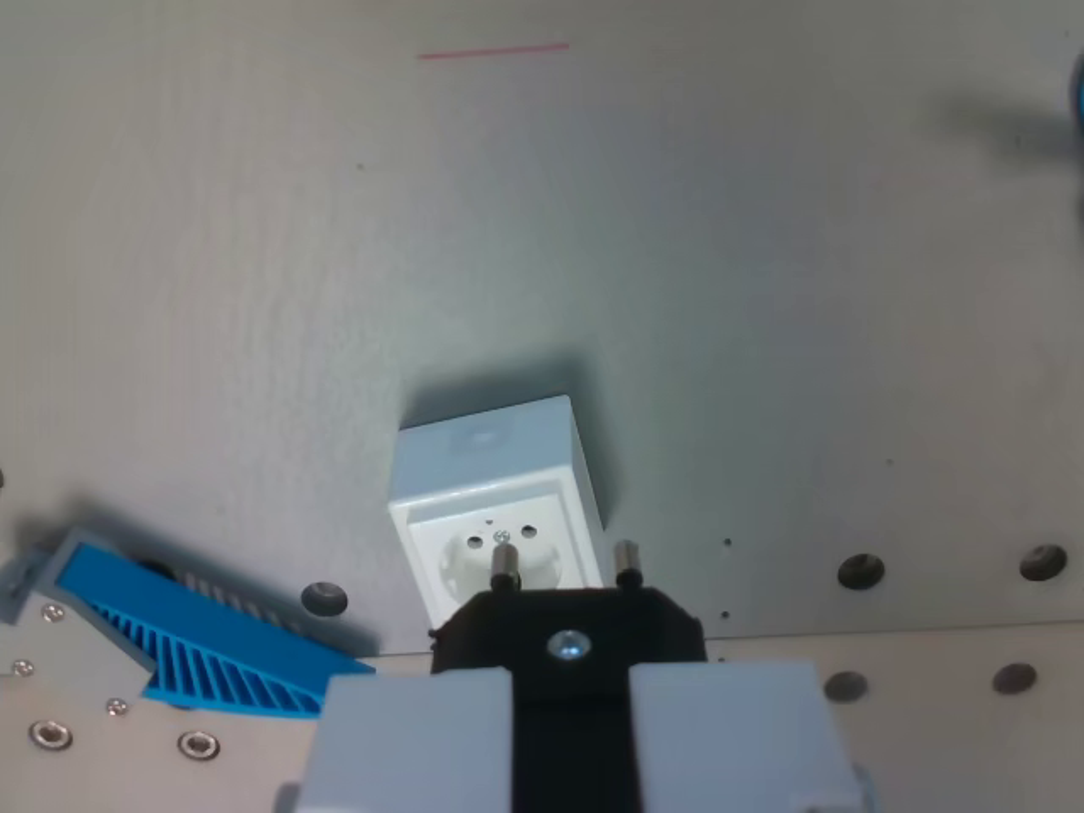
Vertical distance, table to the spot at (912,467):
0.000 m
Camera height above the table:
0.313 m
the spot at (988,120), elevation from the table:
0.000 m
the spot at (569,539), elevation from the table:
0.049 m
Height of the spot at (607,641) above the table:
0.225 m
